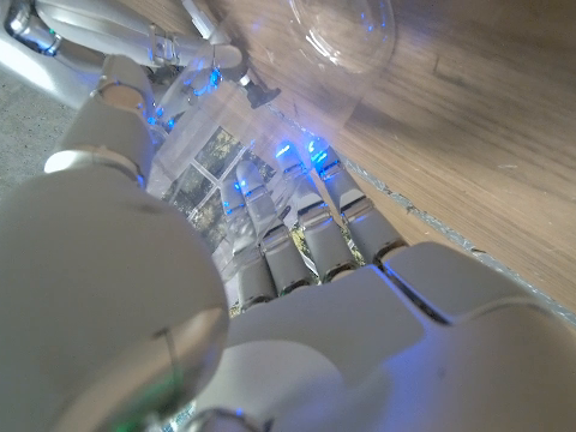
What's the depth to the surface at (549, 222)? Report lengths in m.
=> The depth is 0.139 meters.
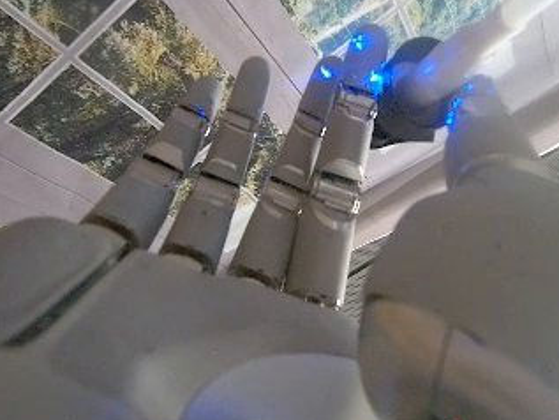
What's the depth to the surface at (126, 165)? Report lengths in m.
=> The depth is 0.548 meters.
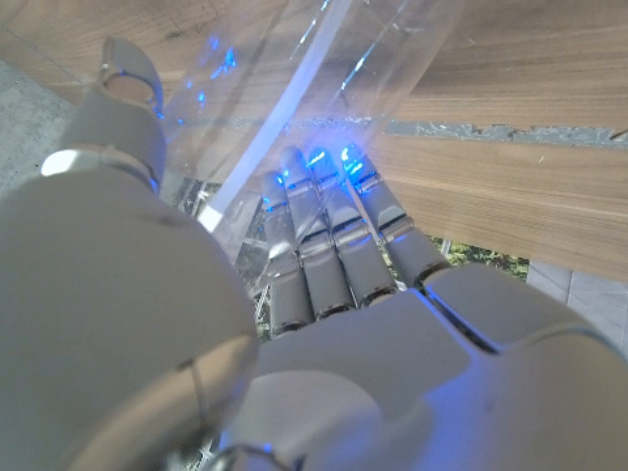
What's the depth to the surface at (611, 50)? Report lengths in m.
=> The depth is 0.141 meters.
